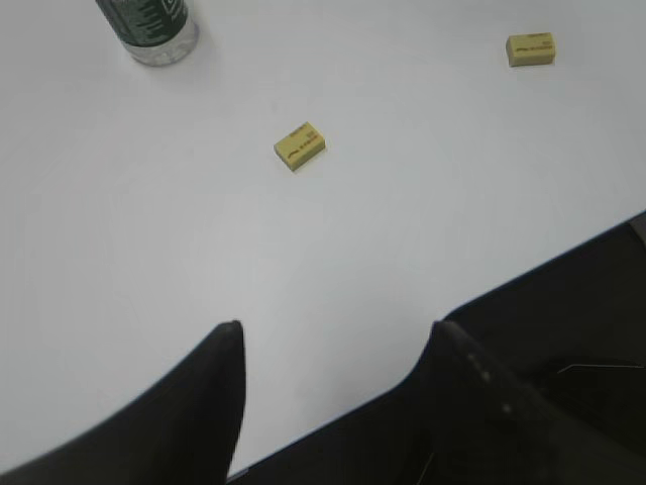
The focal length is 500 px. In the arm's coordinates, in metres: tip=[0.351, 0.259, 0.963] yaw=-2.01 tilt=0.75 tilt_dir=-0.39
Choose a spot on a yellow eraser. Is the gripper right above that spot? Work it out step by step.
Yellow eraser: pixel (306, 141)
Where the gripper would land: (345, 404)
Offset right in the picture ≈ -0.026 m
Offset up in the picture ≈ 0.177 m
Picture right, in the arm's axes = (cos(yaw), sin(yaw)) = (cos(-2.01), sin(-2.01)) = (-0.425, -0.905)
Picture up, in the arm's axes = (-sin(yaw), cos(yaw)) = (0.905, -0.425)
Move = offset right × picture right + offset up × picture up = -0.026 × (-0.425, -0.905) + 0.177 × (0.905, -0.425) = (0.171, -0.052) m
Goal = tip + move = (0.351, 0.259) + (0.171, -0.052) = (0.522, 0.207) m
Distance to move = √(0.171² + (-0.052)²) = 0.179 m
Lined up (within 0.02 m)? 0.179 ≥ 0.02, so no
